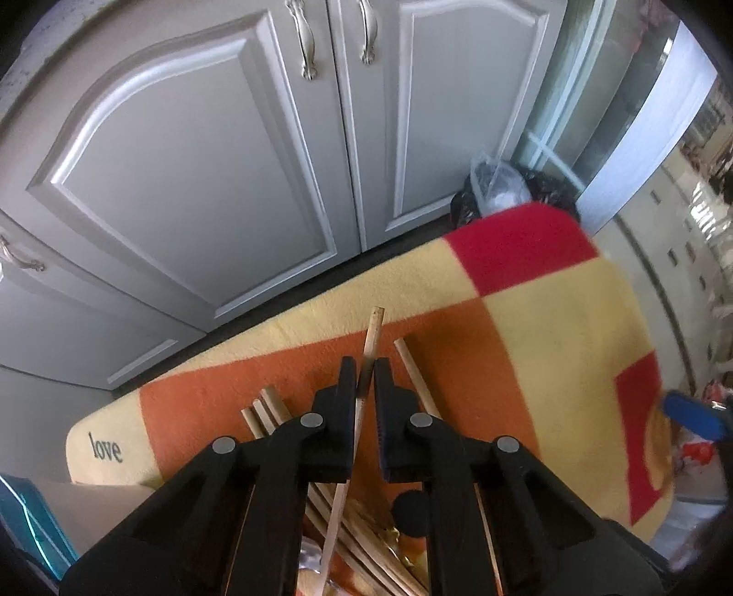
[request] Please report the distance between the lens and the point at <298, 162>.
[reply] Roughly 13.7 in from the viewpoint.
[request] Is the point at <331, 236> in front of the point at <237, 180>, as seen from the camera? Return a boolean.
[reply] false
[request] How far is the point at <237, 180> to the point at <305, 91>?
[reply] Just about 5.7 in.
